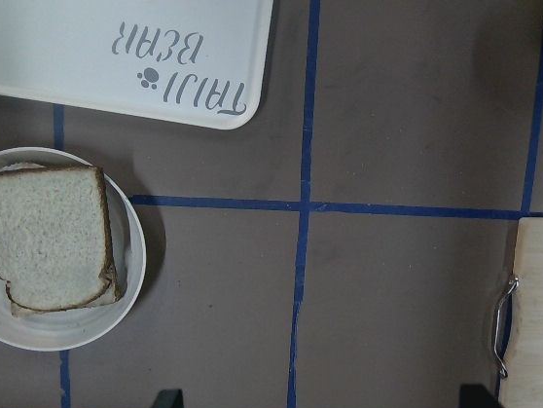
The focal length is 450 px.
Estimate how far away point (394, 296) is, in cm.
48.9
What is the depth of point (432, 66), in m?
0.452
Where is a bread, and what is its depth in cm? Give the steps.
Position in the image: (46, 223)
Edge pixels: (35, 169), (55, 309)
Apparent size = √((55 - 35)² + (309 - 169)²) = 141 px
Actual size ≈ 14.0 cm
Depth = focal length × actual size / apparent size = 450 × 14.0 / 141 = 44.7 cm
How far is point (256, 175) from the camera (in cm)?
45.8
